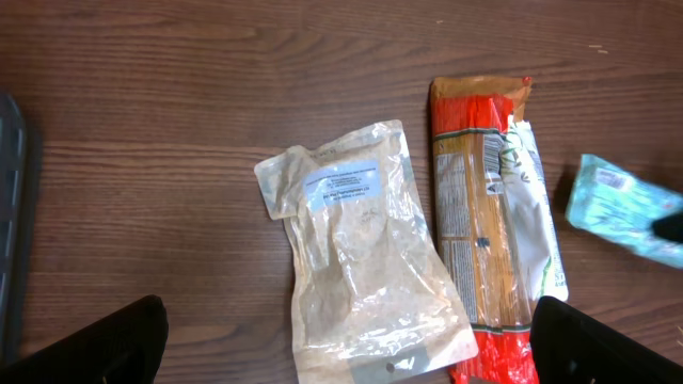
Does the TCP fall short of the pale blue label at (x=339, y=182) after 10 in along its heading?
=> Nope
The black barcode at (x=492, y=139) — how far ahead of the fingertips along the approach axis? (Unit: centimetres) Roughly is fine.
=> 23 cm
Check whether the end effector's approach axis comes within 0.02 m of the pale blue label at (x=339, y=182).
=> Nope
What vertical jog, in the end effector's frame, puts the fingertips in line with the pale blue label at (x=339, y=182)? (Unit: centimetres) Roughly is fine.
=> Down by 6 cm
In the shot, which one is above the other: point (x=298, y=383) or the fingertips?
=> The fingertips
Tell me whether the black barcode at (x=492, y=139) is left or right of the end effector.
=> Right
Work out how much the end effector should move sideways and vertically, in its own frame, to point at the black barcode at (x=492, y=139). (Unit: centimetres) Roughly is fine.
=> Right by 14 cm and down by 2 cm
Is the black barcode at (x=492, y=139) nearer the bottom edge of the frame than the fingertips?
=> Nope
